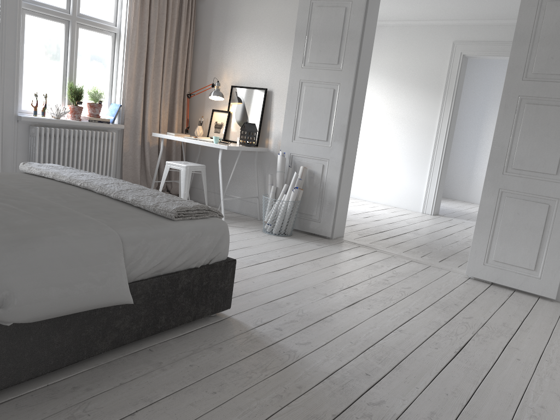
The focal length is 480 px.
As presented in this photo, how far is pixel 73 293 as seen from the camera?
5.58 ft

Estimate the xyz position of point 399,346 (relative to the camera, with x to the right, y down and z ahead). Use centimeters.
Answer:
(62, 72, 252)

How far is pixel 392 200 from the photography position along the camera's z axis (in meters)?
7.61

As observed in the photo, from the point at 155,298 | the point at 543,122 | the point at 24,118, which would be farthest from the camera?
the point at 24,118

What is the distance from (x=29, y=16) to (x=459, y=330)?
14.4 ft

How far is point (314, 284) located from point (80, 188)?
1.62m

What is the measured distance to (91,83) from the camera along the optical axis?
16.3 ft

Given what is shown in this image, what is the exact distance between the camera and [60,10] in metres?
4.55

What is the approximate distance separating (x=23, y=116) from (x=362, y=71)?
310cm

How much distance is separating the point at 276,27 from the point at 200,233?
3349 millimetres

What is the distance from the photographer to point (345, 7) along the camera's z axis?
4.46 metres

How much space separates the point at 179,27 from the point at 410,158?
12.8ft

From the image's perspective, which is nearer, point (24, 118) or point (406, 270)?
point (406, 270)

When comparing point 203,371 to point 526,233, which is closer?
point 203,371

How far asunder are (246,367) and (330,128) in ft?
9.84

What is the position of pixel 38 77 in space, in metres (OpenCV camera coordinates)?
(-2.26, -1.22, 4.53)

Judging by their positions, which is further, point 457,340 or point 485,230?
point 485,230

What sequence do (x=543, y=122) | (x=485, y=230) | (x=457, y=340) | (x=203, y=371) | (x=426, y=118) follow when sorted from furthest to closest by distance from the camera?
(x=426, y=118) → (x=485, y=230) → (x=543, y=122) → (x=457, y=340) → (x=203, y=371)

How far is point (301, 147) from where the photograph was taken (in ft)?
15.7

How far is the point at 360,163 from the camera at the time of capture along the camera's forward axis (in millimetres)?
7881

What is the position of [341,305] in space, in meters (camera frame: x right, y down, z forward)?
(0.38, 0.60, 2.99)

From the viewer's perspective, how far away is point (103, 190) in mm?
2562

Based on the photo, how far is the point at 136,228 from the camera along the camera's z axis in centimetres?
210
